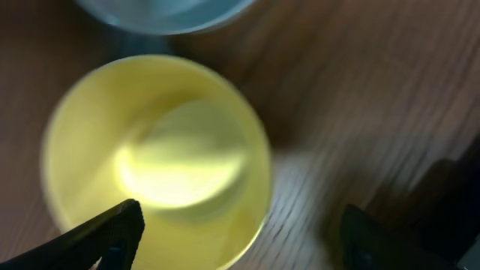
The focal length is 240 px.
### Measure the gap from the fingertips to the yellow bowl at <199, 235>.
approximately 0.076 m

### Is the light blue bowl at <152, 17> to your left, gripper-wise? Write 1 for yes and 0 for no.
1

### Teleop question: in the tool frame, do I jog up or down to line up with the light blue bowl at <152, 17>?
up

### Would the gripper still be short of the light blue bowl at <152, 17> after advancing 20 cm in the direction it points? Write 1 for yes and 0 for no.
0

